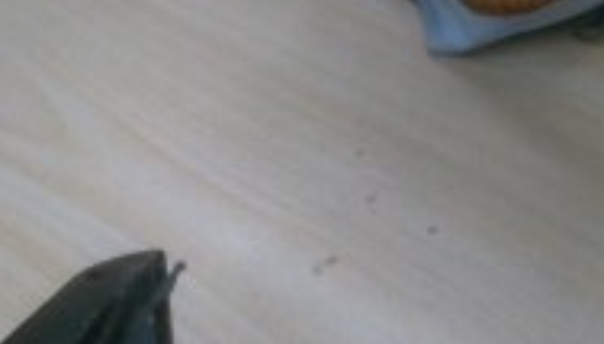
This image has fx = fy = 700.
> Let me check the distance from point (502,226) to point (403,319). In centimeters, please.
~3.0 centimeters
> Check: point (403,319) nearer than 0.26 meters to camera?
yes
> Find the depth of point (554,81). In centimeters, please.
Estimated at 16.2 centimeters.
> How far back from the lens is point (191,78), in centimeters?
Maybe 18.0 centimeters.
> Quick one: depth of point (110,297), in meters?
It's roughly 0.078 meters from the lens.
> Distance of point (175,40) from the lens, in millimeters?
It's about 189 millimeters away.
